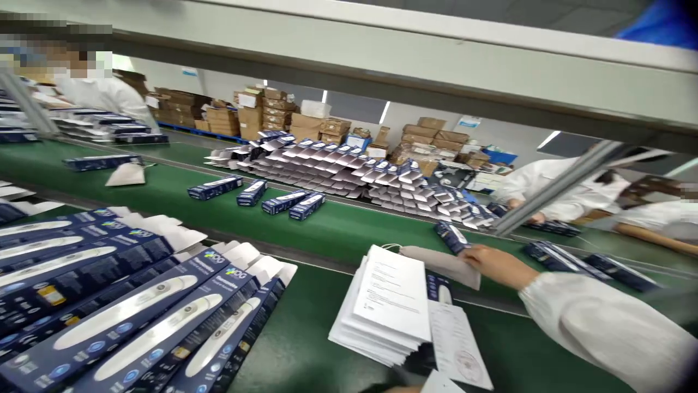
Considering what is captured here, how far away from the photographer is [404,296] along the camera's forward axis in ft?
0.817

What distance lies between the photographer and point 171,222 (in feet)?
1.153

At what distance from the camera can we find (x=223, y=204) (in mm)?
570

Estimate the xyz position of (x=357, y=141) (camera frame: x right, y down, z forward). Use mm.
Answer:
(213, -1290, 2977)

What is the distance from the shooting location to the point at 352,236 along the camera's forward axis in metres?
0.504

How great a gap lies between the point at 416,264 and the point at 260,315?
27.3 cm

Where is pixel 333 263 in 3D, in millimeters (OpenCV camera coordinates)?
(-29, 211, 419)

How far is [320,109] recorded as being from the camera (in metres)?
3.035

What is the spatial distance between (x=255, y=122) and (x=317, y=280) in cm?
389.3

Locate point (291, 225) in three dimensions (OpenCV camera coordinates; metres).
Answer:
(-0.165, 0.110, 0.525)

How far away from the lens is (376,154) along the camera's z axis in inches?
136.24

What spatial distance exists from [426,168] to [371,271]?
406.4cm

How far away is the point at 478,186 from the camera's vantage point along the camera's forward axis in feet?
13.993

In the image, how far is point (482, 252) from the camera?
0.313m

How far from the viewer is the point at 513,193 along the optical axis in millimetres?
930
